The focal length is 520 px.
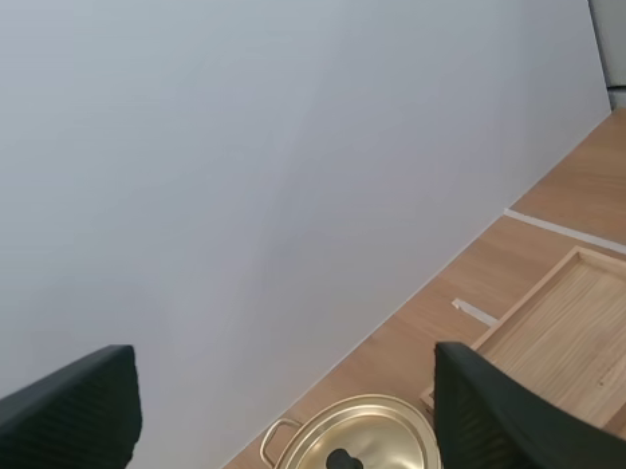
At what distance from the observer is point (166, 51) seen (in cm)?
47.8

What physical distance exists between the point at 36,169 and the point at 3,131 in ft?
0.13

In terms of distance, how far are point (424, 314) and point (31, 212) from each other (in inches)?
18.04

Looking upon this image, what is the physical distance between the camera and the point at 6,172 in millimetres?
448

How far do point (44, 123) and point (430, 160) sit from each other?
1.409 feet

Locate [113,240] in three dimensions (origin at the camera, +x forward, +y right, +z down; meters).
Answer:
(0.506, -0.189, 0.006)

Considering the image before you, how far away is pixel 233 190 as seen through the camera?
547mm

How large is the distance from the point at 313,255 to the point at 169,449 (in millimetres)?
278

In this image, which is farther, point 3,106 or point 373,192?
point 373,192

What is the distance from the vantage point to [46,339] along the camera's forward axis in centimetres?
50.5

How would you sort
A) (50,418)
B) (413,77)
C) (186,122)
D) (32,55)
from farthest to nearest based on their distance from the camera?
(413,77) > (186,122) > (32,55) > (50,418)

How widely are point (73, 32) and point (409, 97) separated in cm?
35.8

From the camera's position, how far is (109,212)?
0.50m

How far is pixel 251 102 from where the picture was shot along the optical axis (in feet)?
1.73

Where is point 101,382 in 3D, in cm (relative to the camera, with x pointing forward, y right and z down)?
(10.4, -4.2, 2.9)

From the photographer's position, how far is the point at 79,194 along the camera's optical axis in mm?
480

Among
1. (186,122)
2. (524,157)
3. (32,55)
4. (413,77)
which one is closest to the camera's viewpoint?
(32,55)

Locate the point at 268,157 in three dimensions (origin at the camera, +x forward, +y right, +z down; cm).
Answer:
(55.4, -4.6, -8.1)

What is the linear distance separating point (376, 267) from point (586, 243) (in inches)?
10.29

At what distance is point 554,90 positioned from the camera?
721 millimetres

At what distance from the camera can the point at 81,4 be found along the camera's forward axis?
437mm

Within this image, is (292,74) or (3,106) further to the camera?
(292,74)
